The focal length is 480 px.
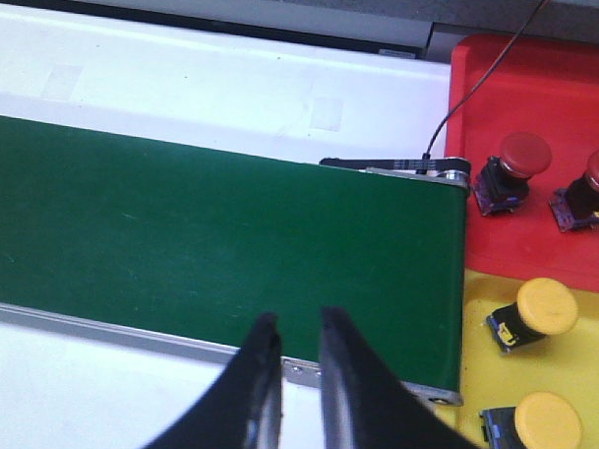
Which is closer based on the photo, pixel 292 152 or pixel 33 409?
pixel 33 409

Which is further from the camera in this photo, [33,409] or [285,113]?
[285,113]

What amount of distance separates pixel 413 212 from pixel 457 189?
3.9 centimetres

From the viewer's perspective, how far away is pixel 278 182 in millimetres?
365

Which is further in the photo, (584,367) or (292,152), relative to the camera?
(292,152)

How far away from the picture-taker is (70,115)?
1.584ft

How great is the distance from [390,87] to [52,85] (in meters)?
0.349

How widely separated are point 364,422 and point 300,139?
0.414 meters

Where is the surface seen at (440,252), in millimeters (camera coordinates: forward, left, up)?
(340, -98, -20)

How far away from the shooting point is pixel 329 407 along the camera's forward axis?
0.093m

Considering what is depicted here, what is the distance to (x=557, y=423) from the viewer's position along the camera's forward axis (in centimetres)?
28.4

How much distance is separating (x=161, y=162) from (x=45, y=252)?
103 mm

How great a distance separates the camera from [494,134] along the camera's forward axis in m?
0.469

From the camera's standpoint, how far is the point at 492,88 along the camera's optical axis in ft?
1.622

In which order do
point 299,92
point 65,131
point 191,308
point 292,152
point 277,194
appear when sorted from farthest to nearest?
1. point 299,92
2. point 292,152
3. point 65,131
4. point 277,194
5. point 191,308

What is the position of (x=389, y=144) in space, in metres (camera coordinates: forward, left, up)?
(0.464, -0.087, 0.077)

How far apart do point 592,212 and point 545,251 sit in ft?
0.156

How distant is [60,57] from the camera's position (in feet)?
1.702

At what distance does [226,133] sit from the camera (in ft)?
1.547

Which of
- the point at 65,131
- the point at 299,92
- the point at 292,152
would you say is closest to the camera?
the point at 65,131

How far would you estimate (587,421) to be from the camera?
35.7 cm

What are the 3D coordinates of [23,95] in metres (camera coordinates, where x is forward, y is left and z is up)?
(0.496, 0.282, 0.132)

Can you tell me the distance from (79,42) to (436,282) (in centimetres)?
45.4
